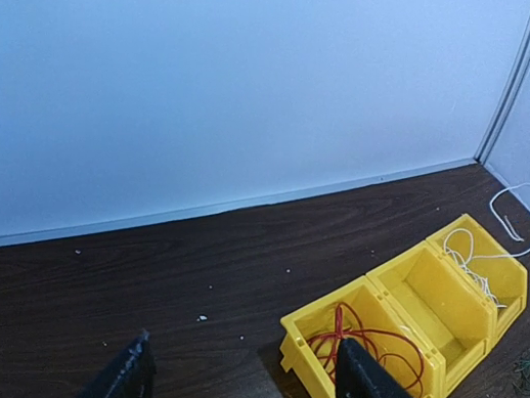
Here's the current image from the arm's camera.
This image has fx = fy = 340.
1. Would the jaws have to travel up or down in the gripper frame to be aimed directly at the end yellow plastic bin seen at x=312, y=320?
down
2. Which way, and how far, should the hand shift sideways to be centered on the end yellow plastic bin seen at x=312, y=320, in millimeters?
76 millimeters to the right
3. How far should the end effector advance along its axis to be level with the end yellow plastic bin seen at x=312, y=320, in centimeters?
19.5 centimeters
